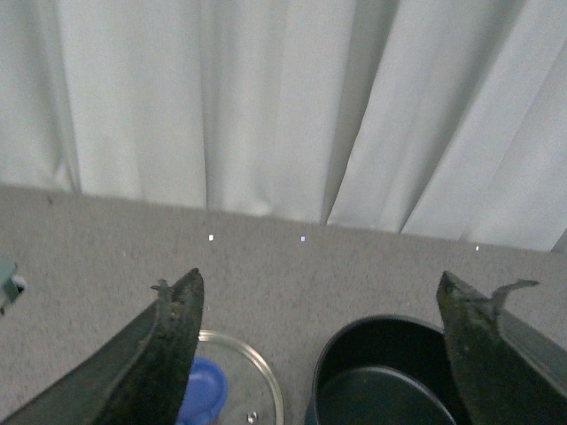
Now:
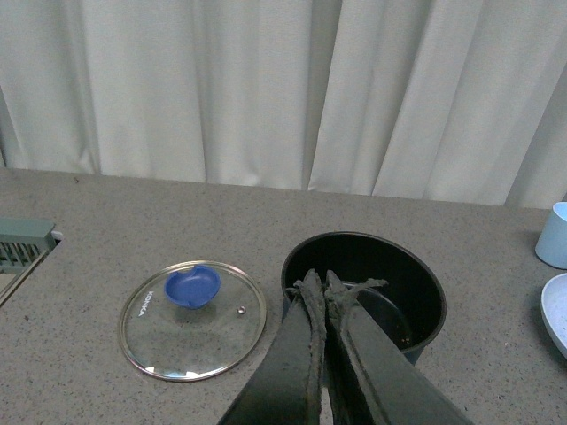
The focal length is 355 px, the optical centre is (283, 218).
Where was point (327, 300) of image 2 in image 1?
on the gripper
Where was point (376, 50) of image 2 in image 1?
[431, 68]
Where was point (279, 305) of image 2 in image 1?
[299, 402]
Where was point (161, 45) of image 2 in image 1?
[158, 45]
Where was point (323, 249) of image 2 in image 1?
[361, 337]
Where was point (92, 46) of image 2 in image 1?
[68, 40]
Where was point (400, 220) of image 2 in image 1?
[438, 270]
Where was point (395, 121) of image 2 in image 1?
[442, 153]
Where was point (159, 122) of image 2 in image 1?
[152, 138]
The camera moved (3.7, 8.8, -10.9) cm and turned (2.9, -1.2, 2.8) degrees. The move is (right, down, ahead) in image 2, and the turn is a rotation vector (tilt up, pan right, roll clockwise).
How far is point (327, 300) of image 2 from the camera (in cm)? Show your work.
Same point in image 1: it moves with the camera, so can't triangulate
Estimated depth ≈ 8.5 cm
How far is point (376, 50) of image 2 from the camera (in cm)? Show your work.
Same point in image 1: (431, 68)
Lens distortion: small
Without the rotation = (431, 68) rotated by (-2.9, 1.2, -2.8) degrees = (430, 80)
Parallax in x = 430 - 376 = 54 px
Pixels from centre = 430 - 283 = 147 px
Depth = (focal length × move right - pixels from centre × move ahead) / parallax = (355 × 3.7 - 147 × (-10.9)) / 54 = (1313.5 - (-1602.3)) / 54 = 2915.8 / 54 = 54.0 cm
